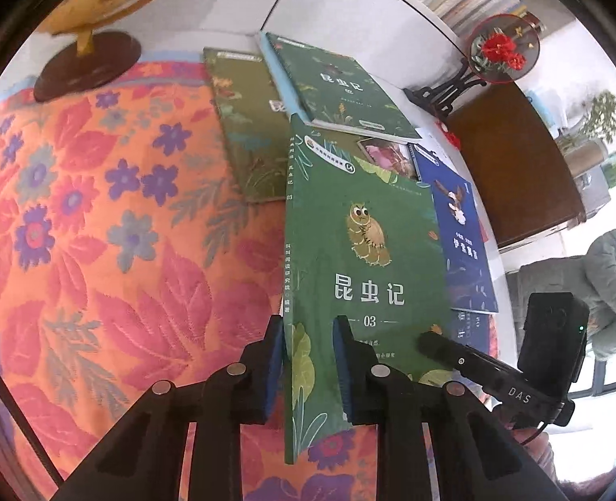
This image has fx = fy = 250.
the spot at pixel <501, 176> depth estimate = 42 cm
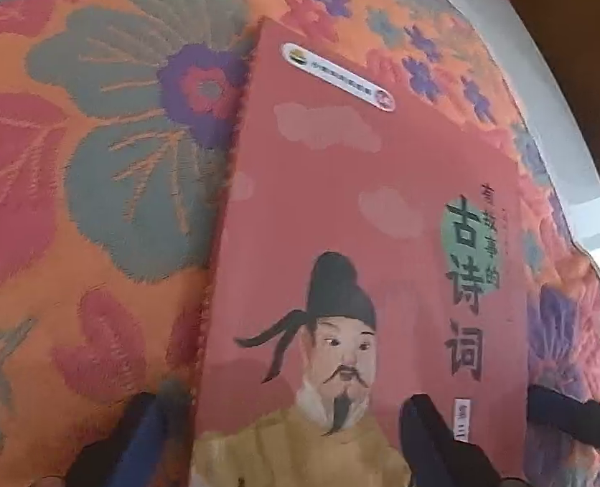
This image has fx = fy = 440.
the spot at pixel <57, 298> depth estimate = 11 cm
